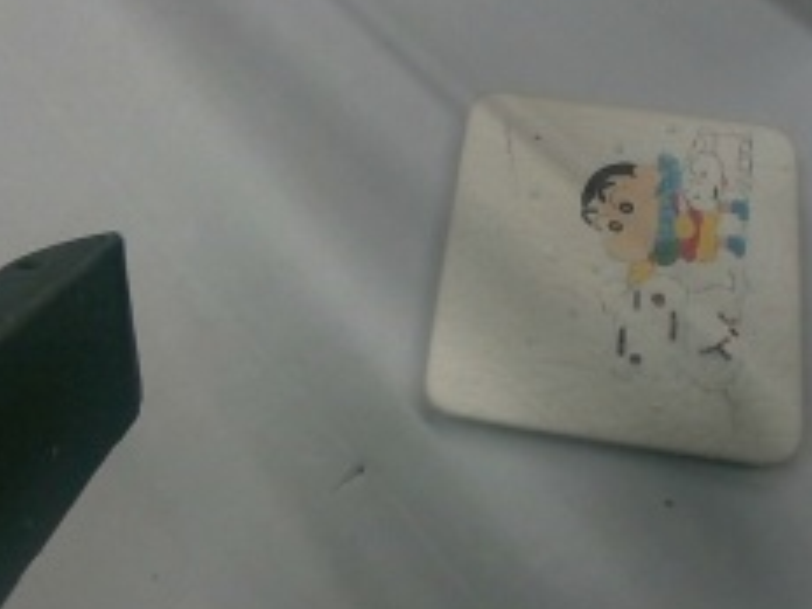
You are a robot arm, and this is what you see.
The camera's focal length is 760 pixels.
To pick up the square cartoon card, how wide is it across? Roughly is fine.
6 cm

